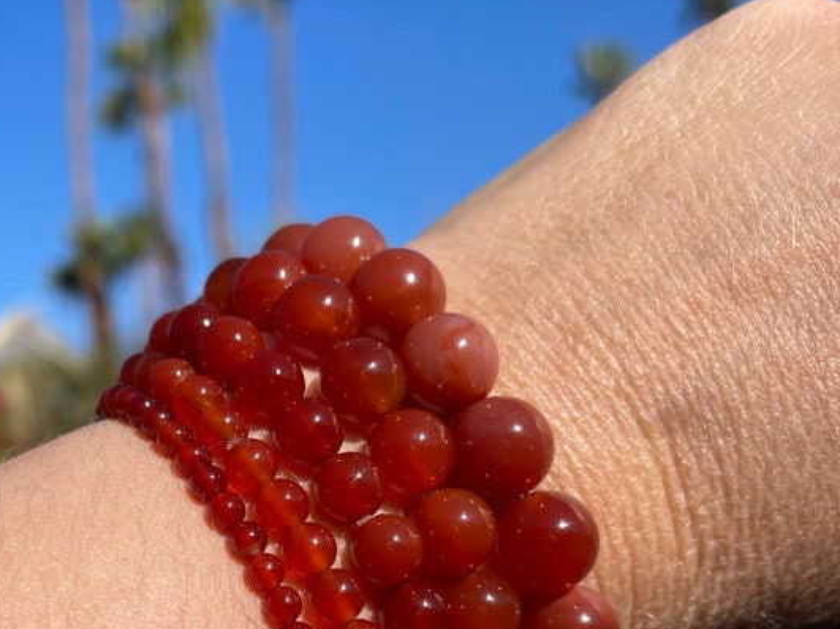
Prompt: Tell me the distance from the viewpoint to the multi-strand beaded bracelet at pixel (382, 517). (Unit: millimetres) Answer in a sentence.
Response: Measured from the camera, the multi-strand beaded bracelet at pixel (382, 517) is 195 mm away.

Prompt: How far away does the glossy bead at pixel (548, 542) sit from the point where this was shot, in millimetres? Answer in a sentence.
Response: The image puts the glossy bead at pixel (548, 542) at a depth of 191 mm.

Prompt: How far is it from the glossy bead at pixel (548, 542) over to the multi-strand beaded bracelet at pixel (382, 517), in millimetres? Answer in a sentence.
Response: From the glossy bead at pixel (548, 542) to the multi-strand beaded bracelet at pixel (382, 517) it is 19 mm.

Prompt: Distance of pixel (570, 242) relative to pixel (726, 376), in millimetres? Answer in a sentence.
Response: The segment joining pixel (726, 376) and pixel (570, 242) has a length of 25 mm.

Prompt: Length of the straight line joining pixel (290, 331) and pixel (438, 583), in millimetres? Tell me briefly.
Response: Pixel (290, 331) and pixel (438, 583) are 35 mm apart.

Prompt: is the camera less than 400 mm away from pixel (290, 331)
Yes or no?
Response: yes

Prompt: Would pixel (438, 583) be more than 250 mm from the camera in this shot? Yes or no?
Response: no

